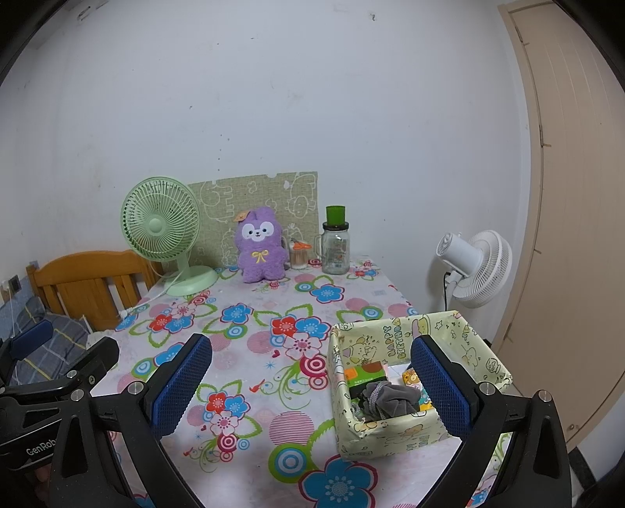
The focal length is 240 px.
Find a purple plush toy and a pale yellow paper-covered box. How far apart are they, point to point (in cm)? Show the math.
Purple plush toy: pixel (263, 256), depth ≈ 63.6 cm
Pale yellow paper-covered box: pixel (385, 341), depth ≈ 31.1 cm
Difference across the image ≈ 26.3 cm
Depth difference = 63.6 - 31.1 = 32.5 cm
Total distance = sqrt(difference across the image^2 + depth difference^2) = sqrt(26.3^2 + 32.5^2) = 41.8 cm
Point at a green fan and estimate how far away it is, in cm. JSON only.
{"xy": [159, 210], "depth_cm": 46.5}
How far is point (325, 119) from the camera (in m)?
0.634
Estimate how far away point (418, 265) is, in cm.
86.3
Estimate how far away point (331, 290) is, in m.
0.590
